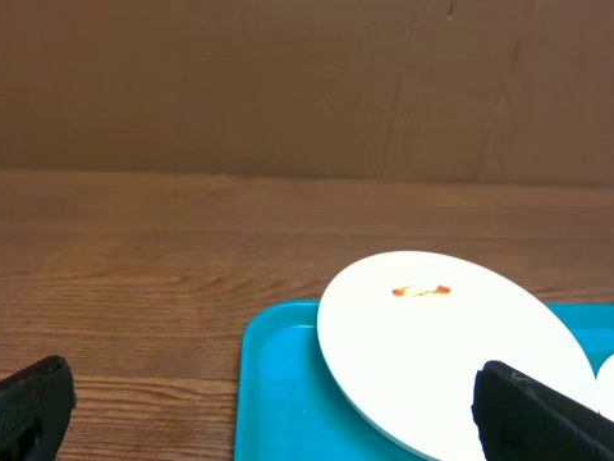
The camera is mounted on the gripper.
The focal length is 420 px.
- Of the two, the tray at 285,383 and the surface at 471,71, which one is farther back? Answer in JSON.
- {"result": "surface at 471,71"}
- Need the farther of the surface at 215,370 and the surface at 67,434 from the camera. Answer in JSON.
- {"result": "surface at 215,370"}
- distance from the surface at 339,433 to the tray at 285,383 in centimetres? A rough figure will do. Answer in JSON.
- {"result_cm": 5}
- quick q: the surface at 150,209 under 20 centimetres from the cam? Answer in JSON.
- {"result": false}
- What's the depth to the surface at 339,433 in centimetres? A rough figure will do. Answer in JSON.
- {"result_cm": 26}
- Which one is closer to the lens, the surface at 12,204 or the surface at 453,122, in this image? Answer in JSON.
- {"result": "surface at 12,204"}
